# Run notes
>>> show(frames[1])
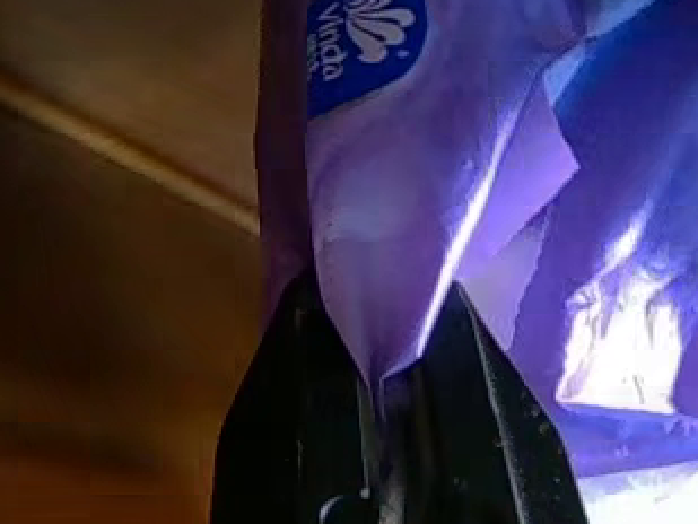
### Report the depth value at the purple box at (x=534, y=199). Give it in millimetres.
106mm

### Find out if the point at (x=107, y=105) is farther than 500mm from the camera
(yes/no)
No

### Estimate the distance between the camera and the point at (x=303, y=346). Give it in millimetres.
86mm

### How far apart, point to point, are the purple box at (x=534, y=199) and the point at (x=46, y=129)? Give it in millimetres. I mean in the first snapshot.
176mm

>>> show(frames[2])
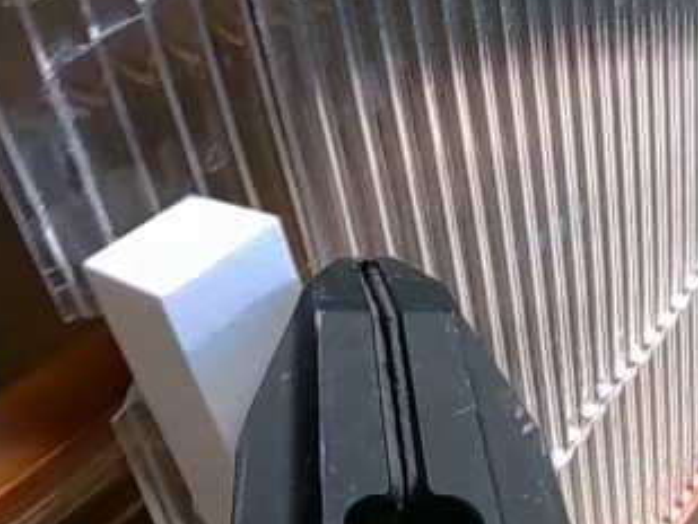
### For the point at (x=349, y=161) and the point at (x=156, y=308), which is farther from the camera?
The point at (x=349, y=161)

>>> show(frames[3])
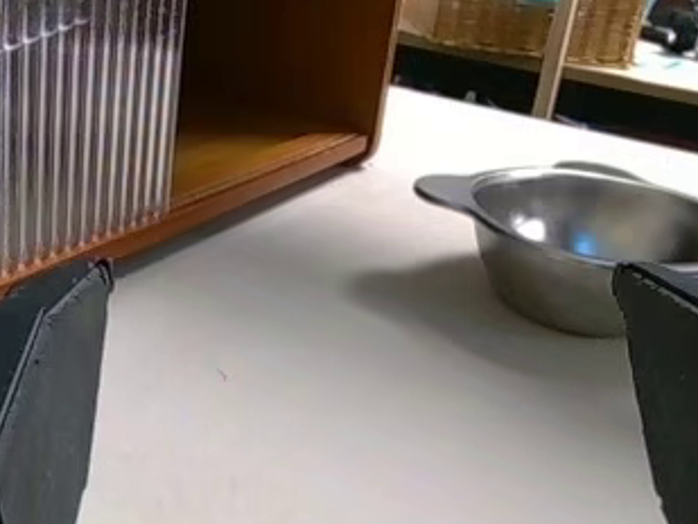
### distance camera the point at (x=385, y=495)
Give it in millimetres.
257mm

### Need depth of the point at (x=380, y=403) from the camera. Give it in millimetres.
304mm

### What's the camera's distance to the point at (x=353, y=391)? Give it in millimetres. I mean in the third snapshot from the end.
82mm

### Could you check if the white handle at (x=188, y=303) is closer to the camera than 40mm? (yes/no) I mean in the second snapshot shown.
No

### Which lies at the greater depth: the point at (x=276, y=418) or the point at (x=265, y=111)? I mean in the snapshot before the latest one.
The point at (x=265, y=111)

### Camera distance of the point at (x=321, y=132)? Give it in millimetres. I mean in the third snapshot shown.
534mm

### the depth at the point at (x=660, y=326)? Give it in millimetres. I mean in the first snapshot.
131mm

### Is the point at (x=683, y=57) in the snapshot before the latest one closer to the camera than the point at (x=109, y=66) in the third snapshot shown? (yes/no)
Yes

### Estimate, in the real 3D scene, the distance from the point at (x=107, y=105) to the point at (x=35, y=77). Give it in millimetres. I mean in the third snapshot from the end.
22mm

